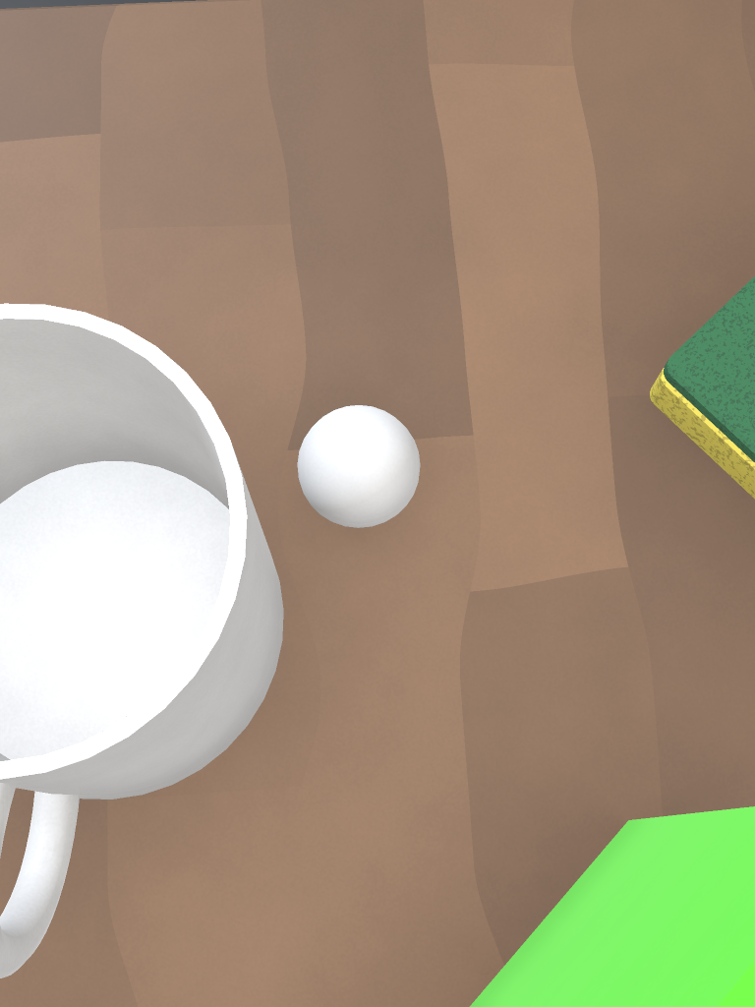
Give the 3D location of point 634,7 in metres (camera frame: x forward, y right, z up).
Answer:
(0.378, 0.072, 0.139)

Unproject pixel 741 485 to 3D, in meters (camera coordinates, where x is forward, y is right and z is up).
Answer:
(0.341, 0.092, 0.005)

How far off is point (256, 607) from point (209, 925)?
9.4 cm

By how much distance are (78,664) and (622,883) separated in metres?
0.141

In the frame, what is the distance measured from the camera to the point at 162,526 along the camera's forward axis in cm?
33.7

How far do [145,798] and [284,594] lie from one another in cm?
5.9

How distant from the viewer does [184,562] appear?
1.097ft

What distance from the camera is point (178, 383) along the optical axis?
0.807ft

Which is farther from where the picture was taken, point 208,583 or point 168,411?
point 208,583

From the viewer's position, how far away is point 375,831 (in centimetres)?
32.2

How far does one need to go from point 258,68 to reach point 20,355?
145 mm

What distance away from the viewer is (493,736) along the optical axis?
32.8cm

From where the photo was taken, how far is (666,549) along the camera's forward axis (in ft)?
1.114

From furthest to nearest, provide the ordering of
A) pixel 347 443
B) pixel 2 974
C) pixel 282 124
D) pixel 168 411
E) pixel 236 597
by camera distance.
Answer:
pixel 282 124 > pixel 347 443 > pixel 168 411 > pixel 2 974 > pixel 236 597

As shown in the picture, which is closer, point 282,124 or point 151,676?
point 151,676

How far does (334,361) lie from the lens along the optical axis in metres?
0.352

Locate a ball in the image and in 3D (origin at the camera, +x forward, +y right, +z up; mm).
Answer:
(359,466), at (314, -4, 9)

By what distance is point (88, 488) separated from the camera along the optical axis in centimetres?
33.9
